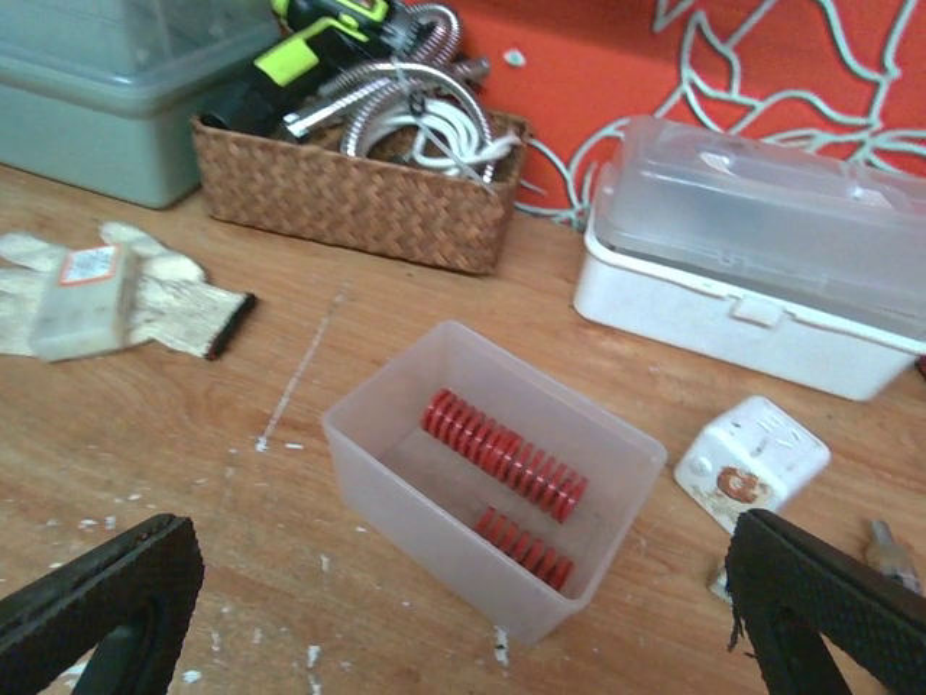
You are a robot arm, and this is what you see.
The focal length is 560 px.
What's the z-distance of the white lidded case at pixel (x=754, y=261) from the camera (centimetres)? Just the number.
39.8

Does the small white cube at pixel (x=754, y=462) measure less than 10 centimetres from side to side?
Yep

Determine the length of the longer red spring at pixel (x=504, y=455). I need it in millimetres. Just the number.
101

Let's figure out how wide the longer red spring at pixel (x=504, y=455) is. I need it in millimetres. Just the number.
28

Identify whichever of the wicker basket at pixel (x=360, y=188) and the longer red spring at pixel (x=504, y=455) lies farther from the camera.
wicker basket

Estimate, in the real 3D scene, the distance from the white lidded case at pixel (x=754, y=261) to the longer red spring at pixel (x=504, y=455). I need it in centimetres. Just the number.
23.5

